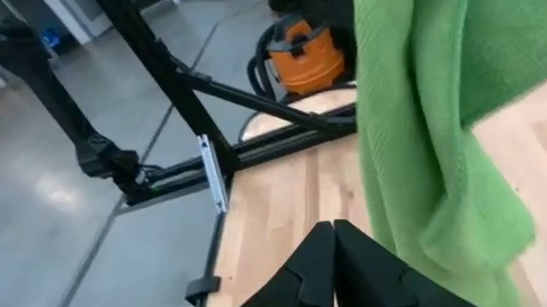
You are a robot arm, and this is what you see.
The point at [17, 92] is at a depth of 5.51 metres.
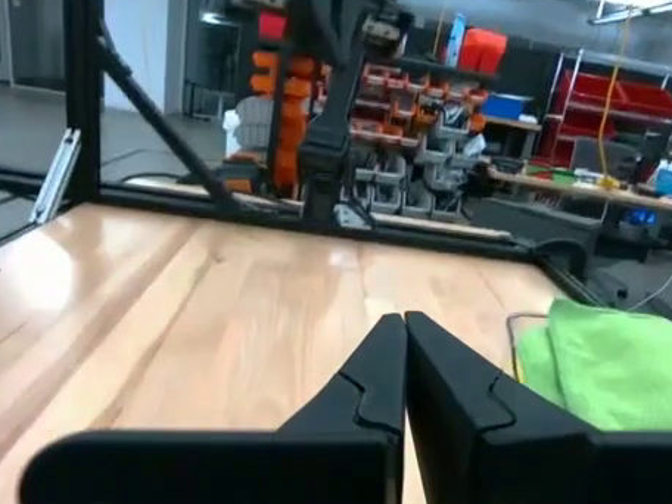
The point at [392, 320] is at a depth of 0.10 metres.
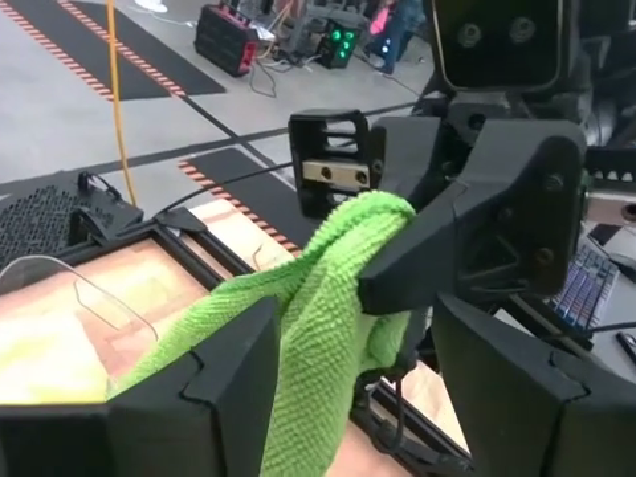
The green towel at [359, 216] is at a depth of 0.13 metres.
